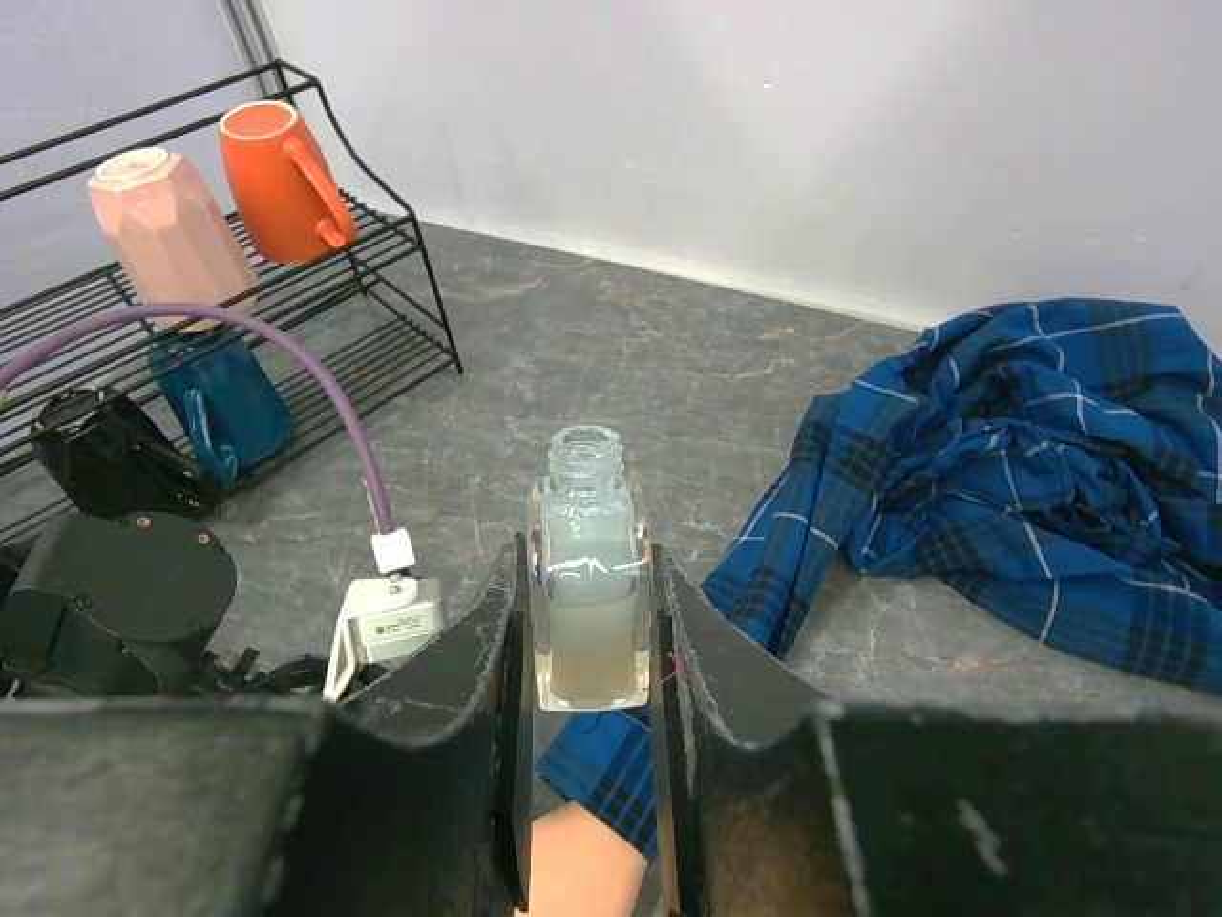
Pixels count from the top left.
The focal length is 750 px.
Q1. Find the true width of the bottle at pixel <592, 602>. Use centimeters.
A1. 2 centimeters

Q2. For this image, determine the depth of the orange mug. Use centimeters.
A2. 57 centimeters

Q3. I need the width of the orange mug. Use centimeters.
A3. 8 centimeters

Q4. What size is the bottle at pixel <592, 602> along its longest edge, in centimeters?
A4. 5 centimeters

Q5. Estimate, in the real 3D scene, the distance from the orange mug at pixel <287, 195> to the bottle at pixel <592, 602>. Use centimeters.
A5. 56 centimeters

